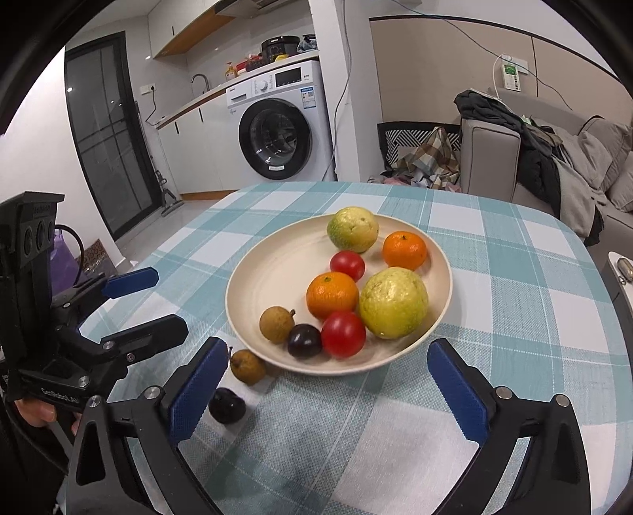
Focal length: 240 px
Give me the depth of the point at [428, 177]. Answer in a sentence. Answer: From the look of it, the point at [428, 177] is 126.3 centimetres from the camera.
Quick one: depth of the point at [437, 401]? Answer in a sentence. Answer: The depth of the point at [437, 401] is 13.1 centimetres.
Camera distance of the point at [456, 186]? Answer in a sentence. Answer: From the viewpoint of this photo, the point at [456, 186] is 107.7 centimetres away.
